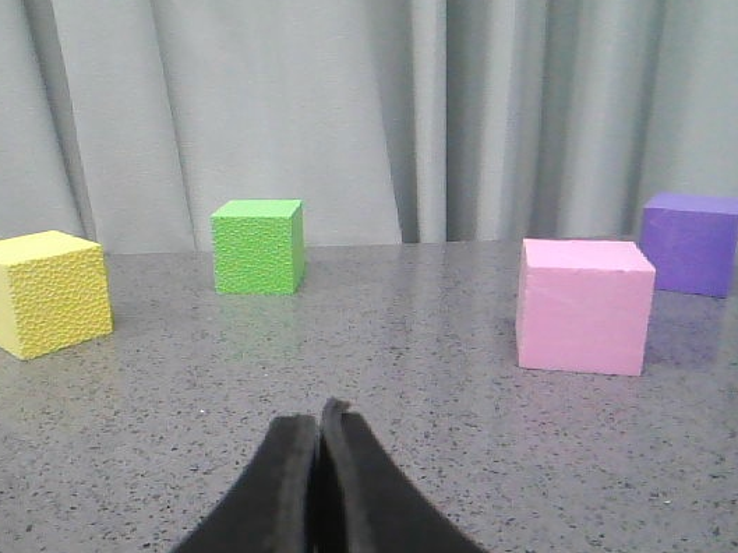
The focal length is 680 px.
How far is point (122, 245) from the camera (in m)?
0.630
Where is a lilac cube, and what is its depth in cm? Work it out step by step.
Location: (688, 233)
Opposite edges: (683, 292), (694, 196)
Apparent size = √((694 - 683)² + (292 - 196)²) = 97 px
True size ≈ 7.0 cm
Depth = focal length × true size / apparent size = 680 × 7.0 / 97 = 49.1 cm
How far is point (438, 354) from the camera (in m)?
0.402
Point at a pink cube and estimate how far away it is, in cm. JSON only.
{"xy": [586, 289], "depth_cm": 35.9}
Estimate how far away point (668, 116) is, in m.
0.654
